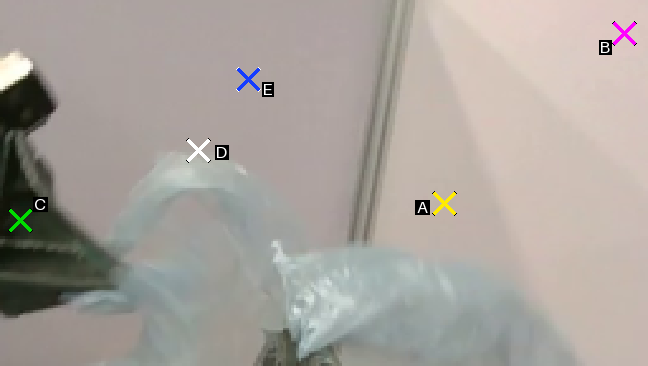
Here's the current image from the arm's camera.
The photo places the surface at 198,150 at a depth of 950 mm.
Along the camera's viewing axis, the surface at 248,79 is 977 mm out.
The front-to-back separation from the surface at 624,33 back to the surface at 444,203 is 182 mm.
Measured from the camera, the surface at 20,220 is 396 mm away.
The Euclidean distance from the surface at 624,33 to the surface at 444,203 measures 318 mm.
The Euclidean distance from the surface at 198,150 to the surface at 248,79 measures 118 mm.
